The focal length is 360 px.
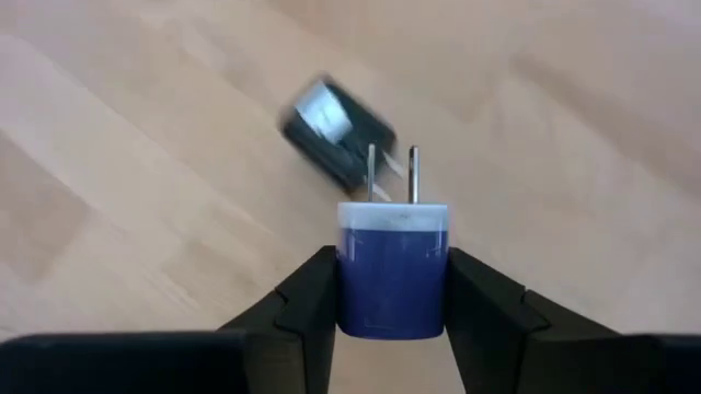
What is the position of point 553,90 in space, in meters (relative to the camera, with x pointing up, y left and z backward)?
(0.051, -0.095, -0.166)

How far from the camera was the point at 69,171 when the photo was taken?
0.614 feet

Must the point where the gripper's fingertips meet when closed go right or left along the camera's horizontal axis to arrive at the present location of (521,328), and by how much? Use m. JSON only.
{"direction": "right", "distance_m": 0.018}

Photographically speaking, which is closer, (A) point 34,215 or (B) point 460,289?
(B) point 460,289

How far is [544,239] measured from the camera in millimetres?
154

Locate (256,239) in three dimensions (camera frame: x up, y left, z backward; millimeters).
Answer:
(-20, 46, -168)

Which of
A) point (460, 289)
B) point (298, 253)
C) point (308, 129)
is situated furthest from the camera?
point (298, 253)

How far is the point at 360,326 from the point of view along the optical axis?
0.288ft

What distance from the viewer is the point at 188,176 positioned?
0.179 metres

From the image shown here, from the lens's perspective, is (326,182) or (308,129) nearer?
(308,129)

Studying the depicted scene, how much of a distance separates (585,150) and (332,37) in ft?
0.442

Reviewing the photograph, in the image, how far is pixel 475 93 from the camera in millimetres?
170

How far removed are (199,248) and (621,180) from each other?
0.645 feet

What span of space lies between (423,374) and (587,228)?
9.5cm

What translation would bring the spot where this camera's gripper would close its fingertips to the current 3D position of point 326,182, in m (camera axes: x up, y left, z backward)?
(0.026, 0.023, -0.061)

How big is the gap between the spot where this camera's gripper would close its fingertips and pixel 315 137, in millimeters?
57

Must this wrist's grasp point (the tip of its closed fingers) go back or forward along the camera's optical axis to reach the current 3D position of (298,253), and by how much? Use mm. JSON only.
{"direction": "forward", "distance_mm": 56}

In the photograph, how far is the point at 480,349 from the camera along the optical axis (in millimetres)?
74

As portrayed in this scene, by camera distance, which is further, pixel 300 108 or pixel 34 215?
pixel 34 215

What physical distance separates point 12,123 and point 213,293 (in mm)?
156

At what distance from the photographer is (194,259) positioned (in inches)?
6.69

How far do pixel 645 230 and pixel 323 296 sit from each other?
152 millimetres

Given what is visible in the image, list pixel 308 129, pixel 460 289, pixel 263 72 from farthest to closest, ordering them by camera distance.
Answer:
pixel 263 72 → pixel 308 129 → pixel 460 289

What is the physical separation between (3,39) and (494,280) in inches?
11.61

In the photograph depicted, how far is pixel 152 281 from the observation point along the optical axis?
170 millimetres

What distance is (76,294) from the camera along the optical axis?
0.173 m

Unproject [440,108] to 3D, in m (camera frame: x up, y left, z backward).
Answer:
(0.043, -0.042, -0.171)
